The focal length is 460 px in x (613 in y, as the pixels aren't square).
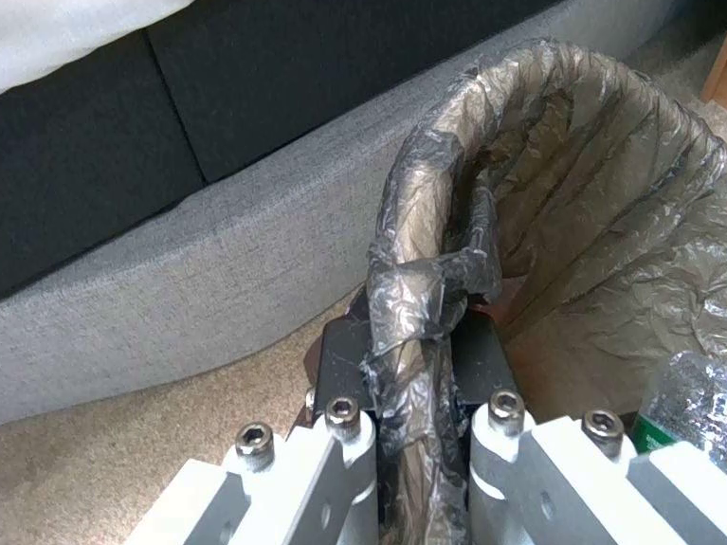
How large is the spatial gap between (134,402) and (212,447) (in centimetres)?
9.3

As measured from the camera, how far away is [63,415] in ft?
1.53

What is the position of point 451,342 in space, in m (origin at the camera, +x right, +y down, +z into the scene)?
(0.022, 0.013, 0.116)

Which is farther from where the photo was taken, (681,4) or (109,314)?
(681,4)

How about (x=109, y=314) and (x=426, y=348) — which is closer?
(x=426, y=348)

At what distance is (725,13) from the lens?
678 millimetres

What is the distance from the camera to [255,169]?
0.41 meters

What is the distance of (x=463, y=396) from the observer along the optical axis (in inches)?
4.11

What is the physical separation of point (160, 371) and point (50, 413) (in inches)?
4.37

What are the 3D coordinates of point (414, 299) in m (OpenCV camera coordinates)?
(0.012, 0.005, 0.107)

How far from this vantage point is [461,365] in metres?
0.11

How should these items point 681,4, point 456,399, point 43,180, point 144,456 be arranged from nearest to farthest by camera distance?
point 456,399, point 43,180, point 144,456, point 681,4

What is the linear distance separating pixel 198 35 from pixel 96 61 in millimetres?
66

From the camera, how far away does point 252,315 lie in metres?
0.48

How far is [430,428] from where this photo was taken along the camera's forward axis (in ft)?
0.33

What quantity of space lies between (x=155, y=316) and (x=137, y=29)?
8.17 inches

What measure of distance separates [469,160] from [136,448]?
1.448ft

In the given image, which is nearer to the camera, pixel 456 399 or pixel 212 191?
pixel 456 399

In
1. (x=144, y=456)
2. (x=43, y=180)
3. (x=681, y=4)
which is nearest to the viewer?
(x=43, y=180)

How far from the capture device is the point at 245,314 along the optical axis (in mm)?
475

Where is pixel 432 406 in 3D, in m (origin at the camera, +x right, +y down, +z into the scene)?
(0.015, 0.022, 0.101)

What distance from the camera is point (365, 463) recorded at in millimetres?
96

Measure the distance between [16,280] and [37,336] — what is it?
2.02 inches
